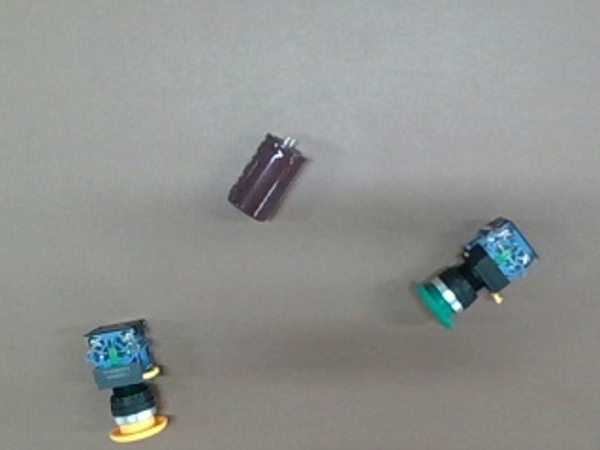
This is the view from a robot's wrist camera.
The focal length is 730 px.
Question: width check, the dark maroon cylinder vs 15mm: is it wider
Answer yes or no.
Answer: yes

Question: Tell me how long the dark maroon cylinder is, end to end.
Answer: 56mm

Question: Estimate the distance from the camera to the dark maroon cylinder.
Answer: 466mm

